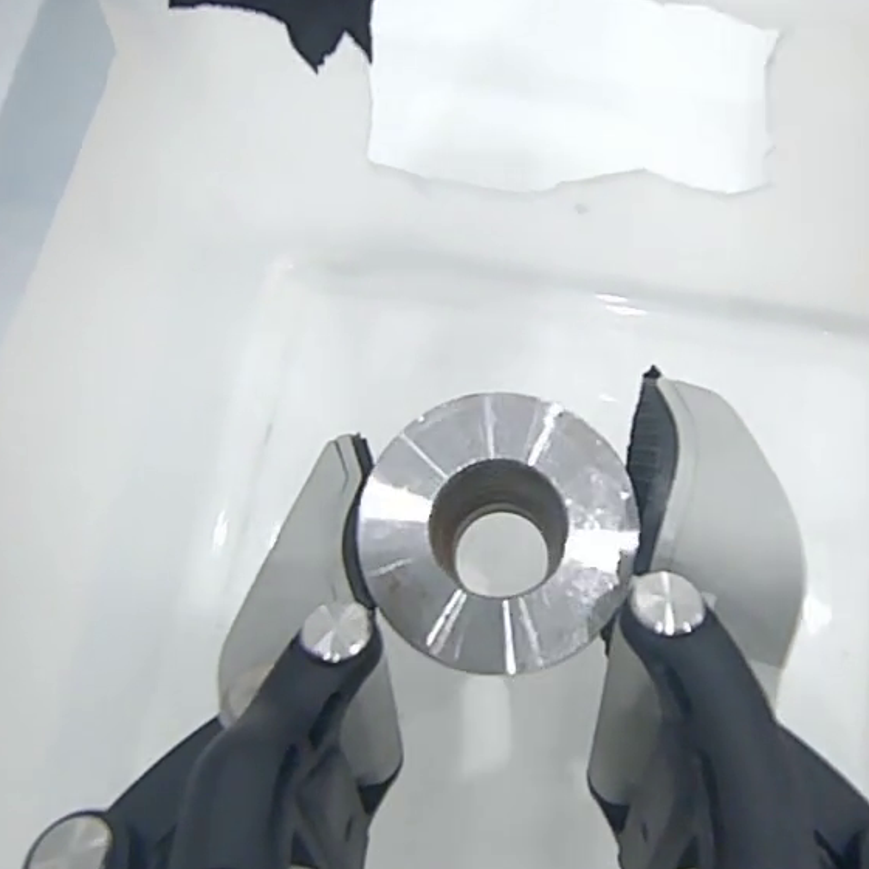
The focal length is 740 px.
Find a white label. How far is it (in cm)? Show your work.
Location: (564, 107)
Endpoints: (372, 67), (766, 96)
Apparent size = √((766 - 372)² + (96 - 67)²) = 395 px
Actual size ≈ 7.0 cm
Distance = focal length × actual size / apparent size = 740 × 7.0 / 395 = 13.1 cm
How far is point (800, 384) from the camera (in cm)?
19.1
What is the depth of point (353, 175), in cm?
16.7
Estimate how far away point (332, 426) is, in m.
0.185
